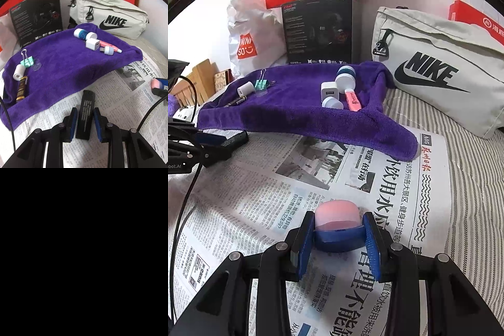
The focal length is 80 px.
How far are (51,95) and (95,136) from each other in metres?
0.09

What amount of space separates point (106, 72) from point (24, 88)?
0.17 m

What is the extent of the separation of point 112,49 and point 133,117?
160 mm

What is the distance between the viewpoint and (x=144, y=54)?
0.682 feet

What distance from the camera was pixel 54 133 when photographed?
0.06 meters

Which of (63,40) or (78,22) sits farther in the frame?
(78,22)

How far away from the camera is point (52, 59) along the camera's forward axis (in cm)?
18.8

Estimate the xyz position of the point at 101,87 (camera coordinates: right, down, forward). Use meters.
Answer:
(0.033, 0.007, 0.147)

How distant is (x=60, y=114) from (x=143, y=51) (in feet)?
1.18

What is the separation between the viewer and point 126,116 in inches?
4.46

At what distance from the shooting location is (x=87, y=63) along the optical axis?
0.17 metres

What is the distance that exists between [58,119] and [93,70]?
0.10m

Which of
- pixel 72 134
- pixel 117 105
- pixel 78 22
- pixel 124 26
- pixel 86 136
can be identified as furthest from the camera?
pixel 78 22

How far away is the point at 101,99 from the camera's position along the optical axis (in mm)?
134

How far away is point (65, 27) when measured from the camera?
354mm

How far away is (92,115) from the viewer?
0.360 feet

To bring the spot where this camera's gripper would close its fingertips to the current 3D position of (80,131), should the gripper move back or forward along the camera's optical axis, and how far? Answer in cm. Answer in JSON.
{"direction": "back", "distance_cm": 2.8}

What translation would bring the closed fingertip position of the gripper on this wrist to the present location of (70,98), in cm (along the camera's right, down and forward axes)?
(-2.5, -1.9, 0.9)

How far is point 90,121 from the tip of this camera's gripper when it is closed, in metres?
0.03

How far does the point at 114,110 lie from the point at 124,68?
110mm

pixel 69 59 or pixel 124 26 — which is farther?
pixel 124 26

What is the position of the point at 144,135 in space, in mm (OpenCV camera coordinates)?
(107, 88, 87)

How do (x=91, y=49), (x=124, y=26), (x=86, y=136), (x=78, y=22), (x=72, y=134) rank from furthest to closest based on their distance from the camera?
(x=78, y=22), (x=124, y=26), (x=91, y=49), (x=86, y=136), (x=72, y=134)

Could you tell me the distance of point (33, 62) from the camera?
17.9cm

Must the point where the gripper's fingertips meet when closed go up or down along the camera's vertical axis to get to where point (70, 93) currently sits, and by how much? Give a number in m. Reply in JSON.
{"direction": "up", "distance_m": 0.028}

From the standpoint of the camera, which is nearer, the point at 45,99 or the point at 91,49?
the point at 45,99

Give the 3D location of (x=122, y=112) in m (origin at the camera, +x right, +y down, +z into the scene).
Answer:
(0.066, 0.049, 0.118)
